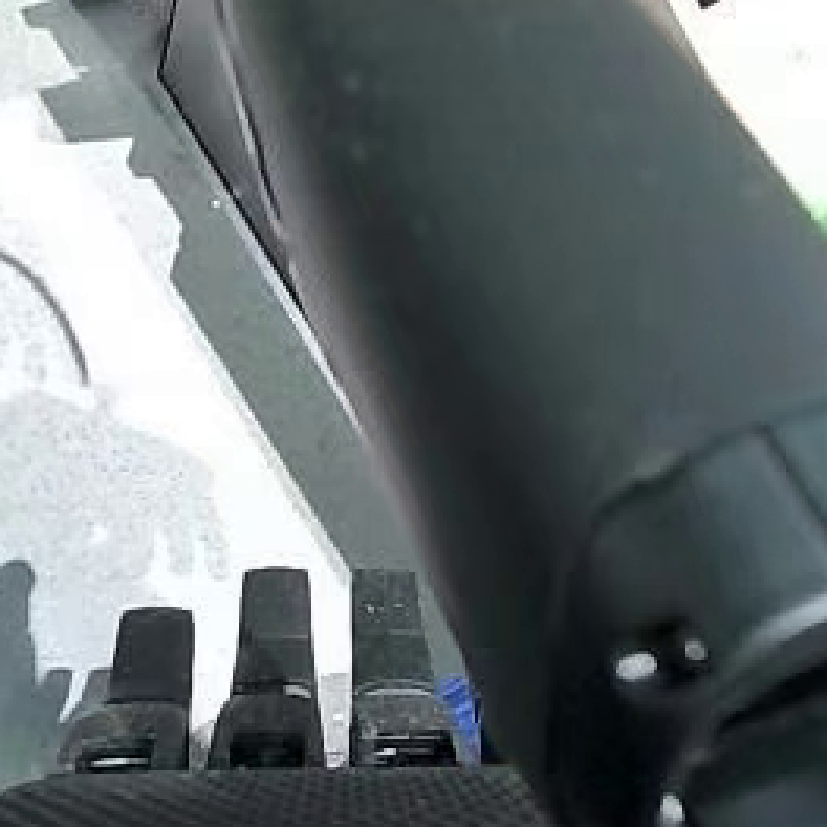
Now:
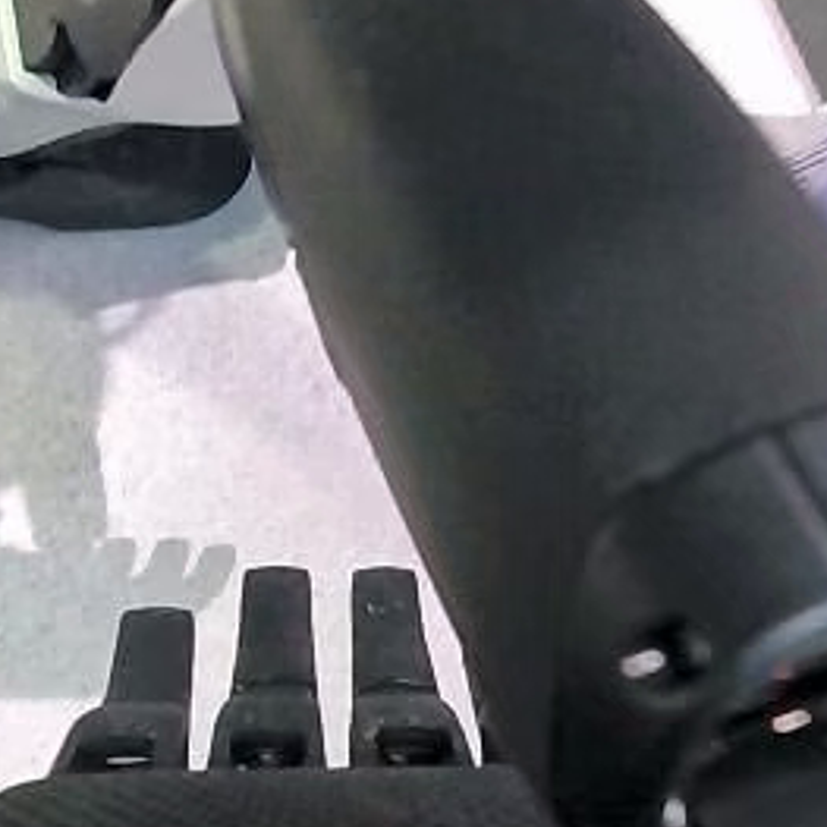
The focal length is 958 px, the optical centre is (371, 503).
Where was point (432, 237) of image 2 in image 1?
on the gripper
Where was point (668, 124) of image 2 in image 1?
on the gripper
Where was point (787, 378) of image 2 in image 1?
on the gripper
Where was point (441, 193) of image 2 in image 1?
on the gripper
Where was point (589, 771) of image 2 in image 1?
on the gripper
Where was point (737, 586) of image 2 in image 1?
on the gripper
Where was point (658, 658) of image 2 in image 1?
on the gripper
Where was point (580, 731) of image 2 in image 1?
on the gripper
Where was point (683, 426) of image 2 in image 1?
on the gripper
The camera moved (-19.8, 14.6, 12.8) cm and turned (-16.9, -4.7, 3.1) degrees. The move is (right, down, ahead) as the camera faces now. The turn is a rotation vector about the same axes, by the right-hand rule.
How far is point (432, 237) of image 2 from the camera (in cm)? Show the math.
Match in image 1: it moves with the camera, so can't triangulate
Depth ≈ 5.8 cm
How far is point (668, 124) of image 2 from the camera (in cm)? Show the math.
Match in image 1: it moves with the camera, so can't triangulate
Depth ≈ 5.8 cm
